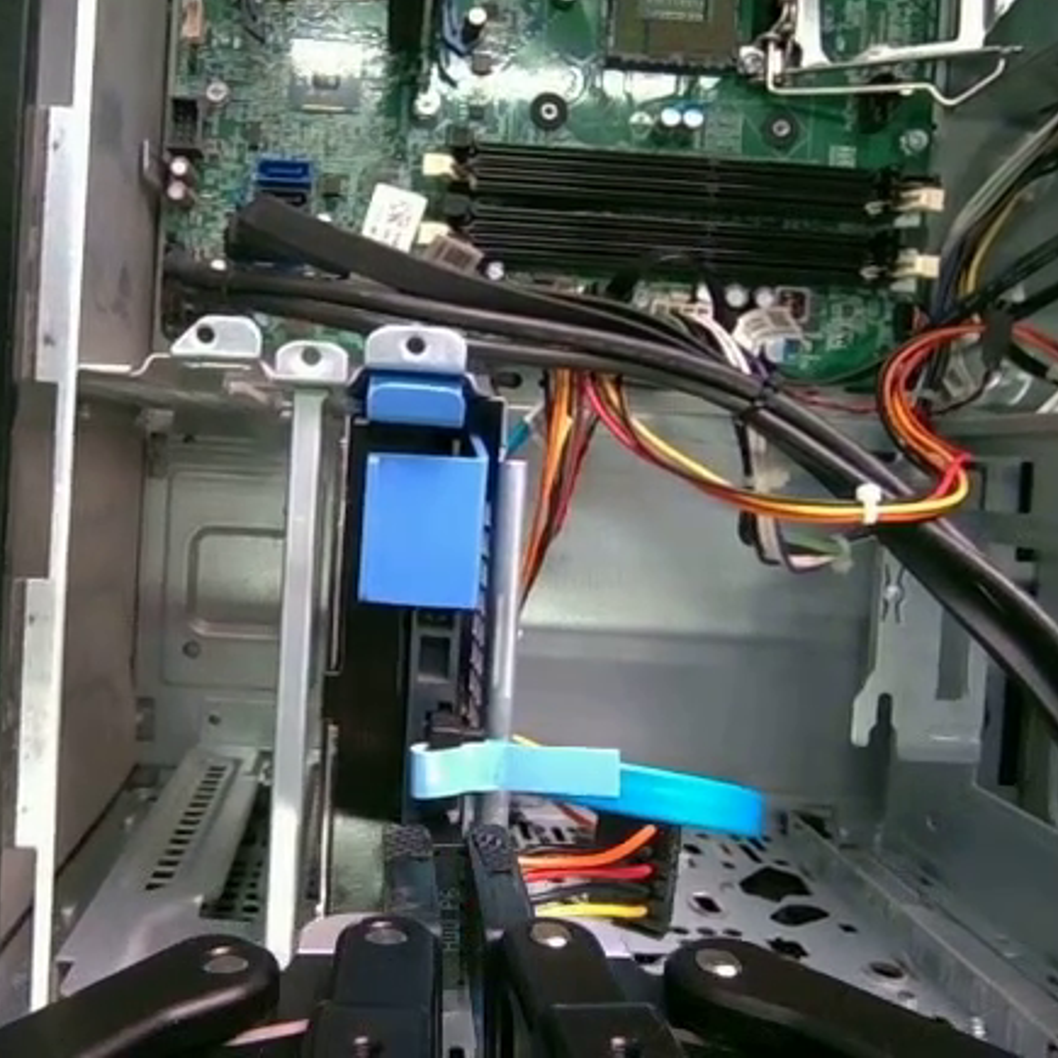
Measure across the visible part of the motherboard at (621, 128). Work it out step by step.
Actual size ≈ 24.3 cm
Edges: (170, 114), (933, 138)
Size in pixels = √((933 − 170)² + (138 − 114)²) = 763 px
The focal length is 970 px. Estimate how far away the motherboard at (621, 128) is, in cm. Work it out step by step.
Depth = focal length × actual size ÷ size in pixels = 970 × 24.3 ÷ 763 = 30.9 cm
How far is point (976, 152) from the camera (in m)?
0.318
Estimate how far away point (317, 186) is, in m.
0.303
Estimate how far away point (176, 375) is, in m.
0.190
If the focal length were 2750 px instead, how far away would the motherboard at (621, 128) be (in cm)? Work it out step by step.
Depth = focal length × actual size ÷ size in pixels = 2750 × 24.3 ÷ 763 = 87.6 cm
